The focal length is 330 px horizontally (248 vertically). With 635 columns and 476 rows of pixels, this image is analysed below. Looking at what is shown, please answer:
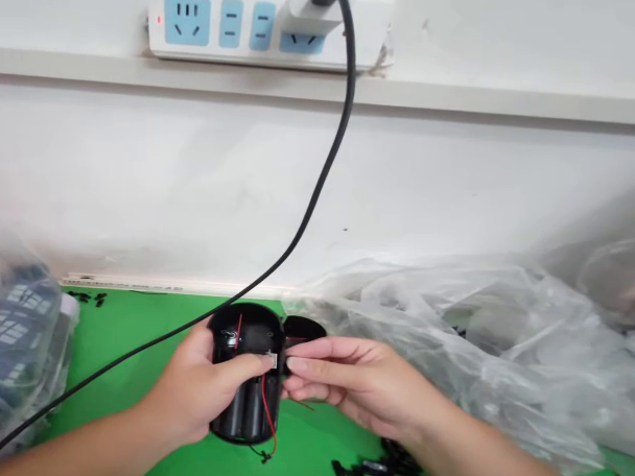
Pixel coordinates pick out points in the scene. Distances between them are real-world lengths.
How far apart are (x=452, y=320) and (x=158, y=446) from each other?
0.446m

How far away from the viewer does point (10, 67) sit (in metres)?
0.270

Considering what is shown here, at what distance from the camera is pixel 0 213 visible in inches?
12.81

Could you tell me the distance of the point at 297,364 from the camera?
252 mm

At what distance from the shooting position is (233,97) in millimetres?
338

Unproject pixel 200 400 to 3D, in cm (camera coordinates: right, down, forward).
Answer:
(-7.5, 14.5, 19.2)

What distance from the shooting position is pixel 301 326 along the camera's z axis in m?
0.387

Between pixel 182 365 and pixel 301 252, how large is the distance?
0.300m

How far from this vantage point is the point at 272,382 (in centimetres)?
23.8

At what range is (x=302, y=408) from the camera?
315 millimetres

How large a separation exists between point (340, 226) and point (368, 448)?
1.079 feet

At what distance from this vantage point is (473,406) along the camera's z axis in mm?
301

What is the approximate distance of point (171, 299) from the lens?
1.391ft

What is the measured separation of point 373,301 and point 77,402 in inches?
14.62

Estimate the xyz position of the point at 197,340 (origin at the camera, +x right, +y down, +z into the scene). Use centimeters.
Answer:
(-9.2, 10.7, 23.7)

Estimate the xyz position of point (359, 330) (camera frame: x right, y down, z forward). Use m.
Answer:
(0.052, 0.152, 0.419)

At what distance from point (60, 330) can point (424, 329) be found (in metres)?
0.368
